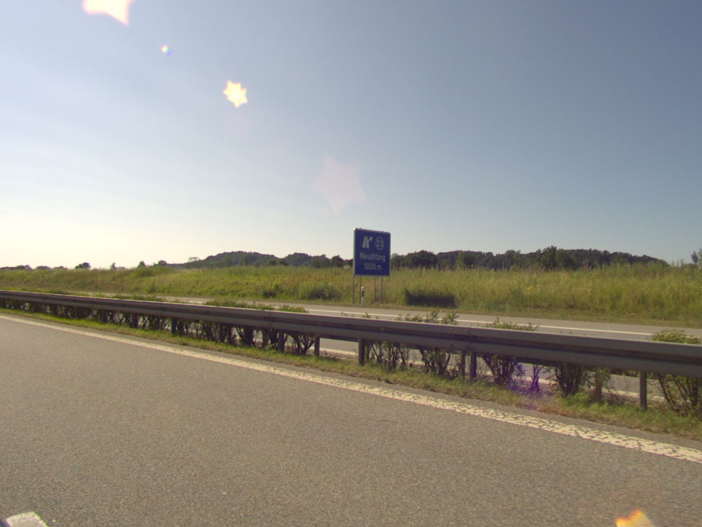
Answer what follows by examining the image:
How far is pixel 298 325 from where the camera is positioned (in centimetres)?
833

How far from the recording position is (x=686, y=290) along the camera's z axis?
20.1 m

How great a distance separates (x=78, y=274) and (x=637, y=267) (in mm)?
62804

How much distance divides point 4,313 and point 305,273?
78.9ft

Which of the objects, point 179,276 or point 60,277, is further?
point 60,277

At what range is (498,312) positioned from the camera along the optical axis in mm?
23347

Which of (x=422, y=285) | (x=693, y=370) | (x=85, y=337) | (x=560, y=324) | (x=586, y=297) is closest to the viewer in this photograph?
(x=693, y=370)

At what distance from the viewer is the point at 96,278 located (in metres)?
60.6

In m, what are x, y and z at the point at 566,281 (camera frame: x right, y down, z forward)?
(10.49, 0.85, 23.82)

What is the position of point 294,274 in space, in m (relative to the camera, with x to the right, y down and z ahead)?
(-4.63, 0.92, 41.47)

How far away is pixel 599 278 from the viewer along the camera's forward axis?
23210 millimetres

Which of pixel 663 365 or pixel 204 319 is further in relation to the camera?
pixel 204 319

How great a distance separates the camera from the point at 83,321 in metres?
16.0

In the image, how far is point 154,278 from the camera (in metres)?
54.5

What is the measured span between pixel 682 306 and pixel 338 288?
18.8 metres

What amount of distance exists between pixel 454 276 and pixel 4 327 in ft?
78.2

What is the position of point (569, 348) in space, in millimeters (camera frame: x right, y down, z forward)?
(2348, 889, 5262)

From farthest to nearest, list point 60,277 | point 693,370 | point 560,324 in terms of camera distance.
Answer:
1. point 60,277
2. point 560,324
3. point 693,370

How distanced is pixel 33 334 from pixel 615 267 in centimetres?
2622

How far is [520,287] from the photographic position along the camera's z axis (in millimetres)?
26164

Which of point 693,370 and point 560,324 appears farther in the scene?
point 560,324

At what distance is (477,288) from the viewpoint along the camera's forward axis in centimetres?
2623

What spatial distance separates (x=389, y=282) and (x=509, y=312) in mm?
10926
